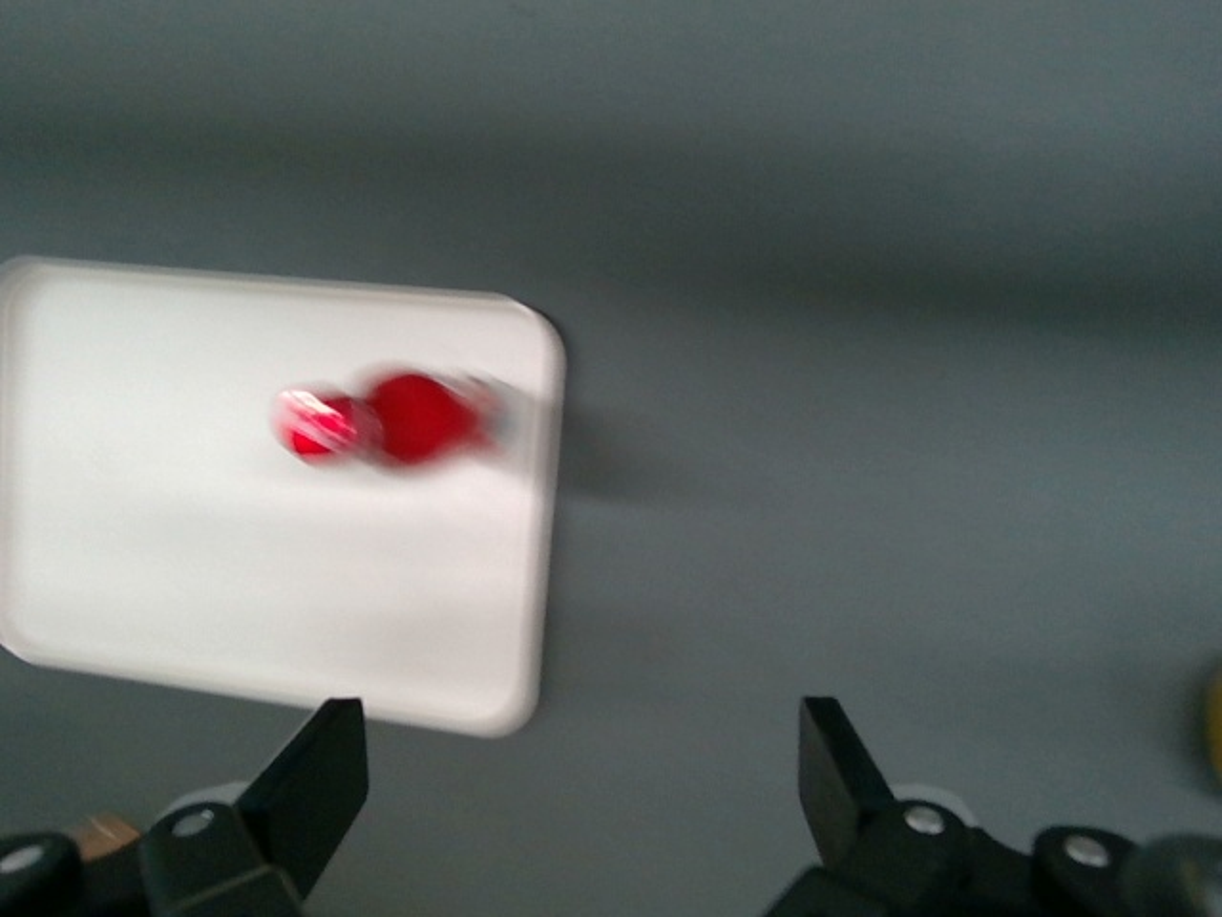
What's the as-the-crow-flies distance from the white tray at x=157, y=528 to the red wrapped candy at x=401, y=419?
20.6 cm
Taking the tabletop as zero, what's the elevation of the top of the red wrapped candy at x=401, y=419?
10.1 cm
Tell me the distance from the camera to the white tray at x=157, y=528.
44.0 cm
